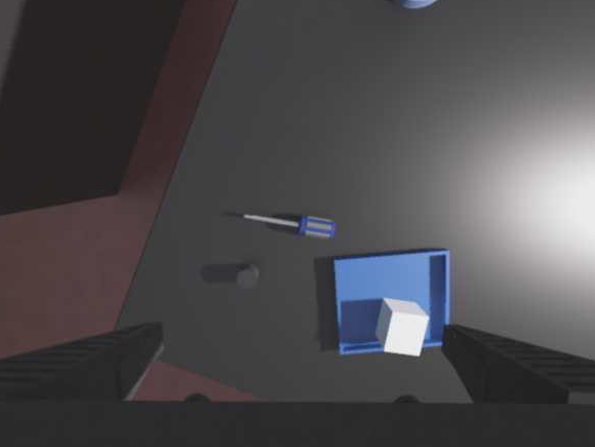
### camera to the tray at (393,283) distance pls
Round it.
45 cm

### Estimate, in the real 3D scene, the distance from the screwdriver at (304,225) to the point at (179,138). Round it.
86 cm

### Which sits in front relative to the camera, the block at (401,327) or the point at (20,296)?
the block at (401,327)

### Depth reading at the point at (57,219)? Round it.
115 cm

